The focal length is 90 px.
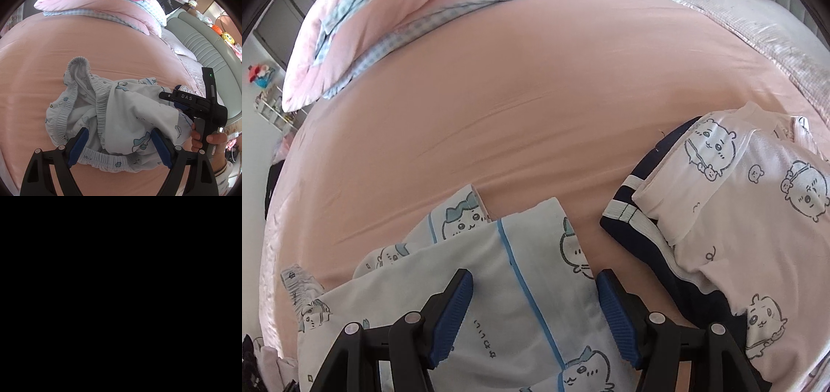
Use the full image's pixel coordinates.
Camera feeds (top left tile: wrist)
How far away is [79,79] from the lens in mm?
128

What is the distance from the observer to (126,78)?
0.217m

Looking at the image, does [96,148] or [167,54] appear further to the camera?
[167,54]

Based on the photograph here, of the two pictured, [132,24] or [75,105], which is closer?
[75,105]

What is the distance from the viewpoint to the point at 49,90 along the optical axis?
0.135 meters

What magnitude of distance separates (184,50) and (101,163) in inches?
37.79

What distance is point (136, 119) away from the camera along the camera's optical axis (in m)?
0.105

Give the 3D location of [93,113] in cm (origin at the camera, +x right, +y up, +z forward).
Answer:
(-3.8, -1.5, 12.8)

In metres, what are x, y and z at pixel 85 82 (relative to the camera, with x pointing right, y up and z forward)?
(-0.052, 0.032, 0.132)

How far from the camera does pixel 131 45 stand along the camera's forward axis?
318mm

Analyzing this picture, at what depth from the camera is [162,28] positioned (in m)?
0.758

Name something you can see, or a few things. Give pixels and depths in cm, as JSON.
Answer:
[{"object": "rumpled pyjama trousers", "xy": [121, 114], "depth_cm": 10.9}]

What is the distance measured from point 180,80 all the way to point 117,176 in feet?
1.381

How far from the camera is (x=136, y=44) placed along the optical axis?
0.338 metres

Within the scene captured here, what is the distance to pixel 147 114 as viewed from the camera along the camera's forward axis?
0.098m

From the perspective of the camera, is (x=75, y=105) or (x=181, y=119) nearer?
(x=75, y=105)

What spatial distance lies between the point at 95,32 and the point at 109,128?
0.374 meters

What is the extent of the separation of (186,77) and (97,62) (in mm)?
486
